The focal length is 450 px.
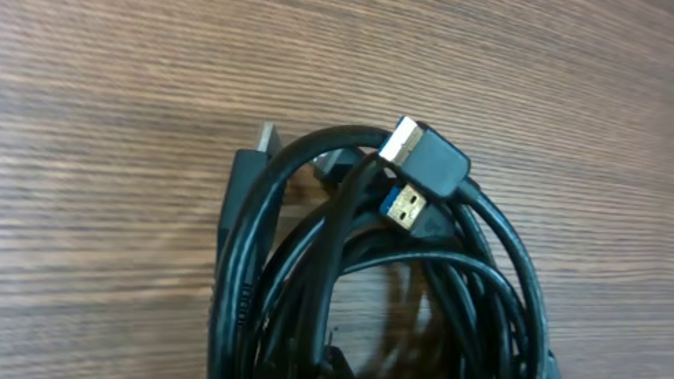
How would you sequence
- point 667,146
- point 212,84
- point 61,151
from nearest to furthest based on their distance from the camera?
point 61,151, point 212,84, point 667,146

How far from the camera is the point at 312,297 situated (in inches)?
3.80

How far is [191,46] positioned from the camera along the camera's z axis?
0.459 feet

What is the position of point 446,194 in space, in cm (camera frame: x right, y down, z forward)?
(3.0, 0.2, 12.7)

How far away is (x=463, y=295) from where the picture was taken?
0.519ft

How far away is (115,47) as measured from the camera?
0.130 meters

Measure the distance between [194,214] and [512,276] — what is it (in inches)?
5.58

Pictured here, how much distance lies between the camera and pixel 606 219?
0.233 m

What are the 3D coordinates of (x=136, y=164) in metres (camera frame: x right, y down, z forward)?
(-0.060, -0.008, 0.131)

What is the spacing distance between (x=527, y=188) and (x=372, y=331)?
0.099 m

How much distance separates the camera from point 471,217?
145mm

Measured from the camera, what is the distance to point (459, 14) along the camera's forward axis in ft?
0.630

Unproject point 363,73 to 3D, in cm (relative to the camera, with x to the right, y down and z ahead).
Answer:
(0.9, -4.3, 16.9)

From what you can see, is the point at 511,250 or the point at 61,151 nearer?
the point at 61,151

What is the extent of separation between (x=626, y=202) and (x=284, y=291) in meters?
0.210

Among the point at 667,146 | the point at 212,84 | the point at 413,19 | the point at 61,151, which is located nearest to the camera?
the point at 61,151

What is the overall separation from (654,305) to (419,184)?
0.208 metres

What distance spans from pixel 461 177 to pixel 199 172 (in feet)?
0.260

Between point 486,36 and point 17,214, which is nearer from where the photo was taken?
point 17,214

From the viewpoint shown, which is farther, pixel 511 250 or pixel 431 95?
pixel 431 95

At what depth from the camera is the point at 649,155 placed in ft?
0.827

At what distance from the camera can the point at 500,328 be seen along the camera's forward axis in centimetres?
15.6

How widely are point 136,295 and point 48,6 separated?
8.6 centimetres
